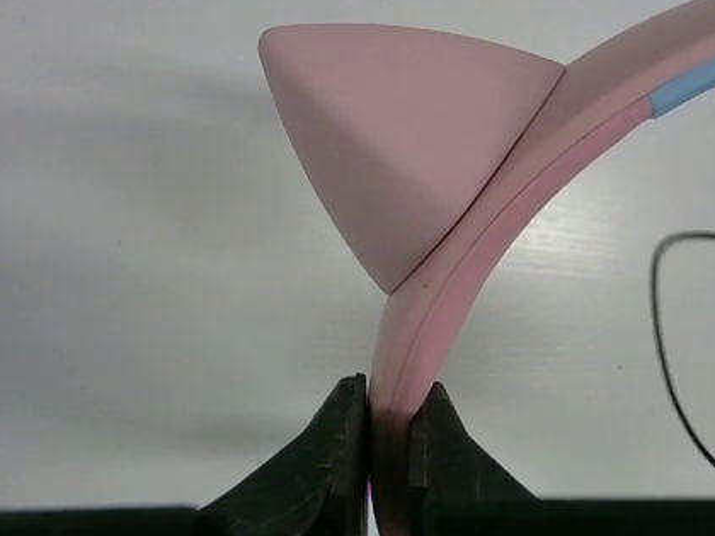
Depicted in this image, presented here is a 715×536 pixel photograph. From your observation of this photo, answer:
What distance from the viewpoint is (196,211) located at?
0.34 metres

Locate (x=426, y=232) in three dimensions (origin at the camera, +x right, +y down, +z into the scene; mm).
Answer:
(11, -6, 108)

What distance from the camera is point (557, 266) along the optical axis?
38.6 cm

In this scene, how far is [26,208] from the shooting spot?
0.33 meters

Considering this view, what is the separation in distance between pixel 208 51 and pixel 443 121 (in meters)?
0.26

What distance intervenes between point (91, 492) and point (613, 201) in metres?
0.33

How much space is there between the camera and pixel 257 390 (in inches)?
14.14

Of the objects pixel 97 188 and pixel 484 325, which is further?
pixel 484 325

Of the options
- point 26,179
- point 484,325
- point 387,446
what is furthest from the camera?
point 484,325

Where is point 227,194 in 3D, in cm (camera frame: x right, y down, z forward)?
(-6.5, -3.6, 34.7)

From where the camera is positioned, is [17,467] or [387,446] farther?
[17,467]

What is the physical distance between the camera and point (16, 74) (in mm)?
324

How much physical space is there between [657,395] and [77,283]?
0.34m

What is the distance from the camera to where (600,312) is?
1.296 ft

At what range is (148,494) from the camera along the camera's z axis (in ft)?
1.16

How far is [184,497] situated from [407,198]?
30.0cm

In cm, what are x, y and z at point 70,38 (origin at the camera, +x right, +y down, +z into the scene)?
(-13.1, -10.5, 32.7)

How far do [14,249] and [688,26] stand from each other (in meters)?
0.32

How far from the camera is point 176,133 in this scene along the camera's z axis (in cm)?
34.0

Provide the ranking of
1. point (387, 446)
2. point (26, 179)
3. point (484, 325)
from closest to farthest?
point (387, 446) → point (26, 179) → point (484, 325)

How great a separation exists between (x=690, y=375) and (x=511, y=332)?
13.3 cm

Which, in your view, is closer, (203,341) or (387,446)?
(387,446)

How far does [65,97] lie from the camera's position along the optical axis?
32.9 cm
